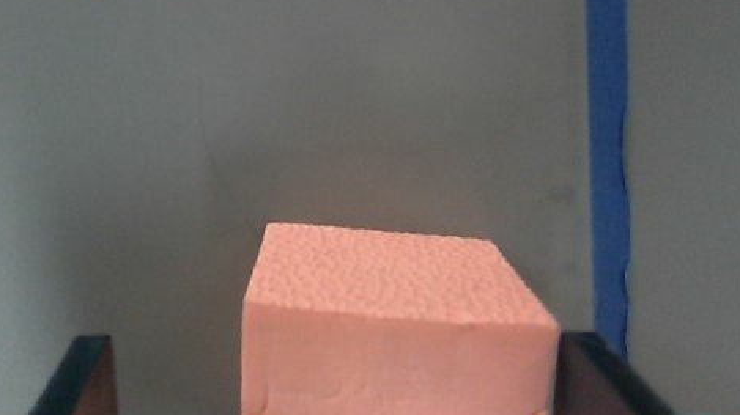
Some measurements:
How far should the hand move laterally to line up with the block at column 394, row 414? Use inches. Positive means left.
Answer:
-0.4
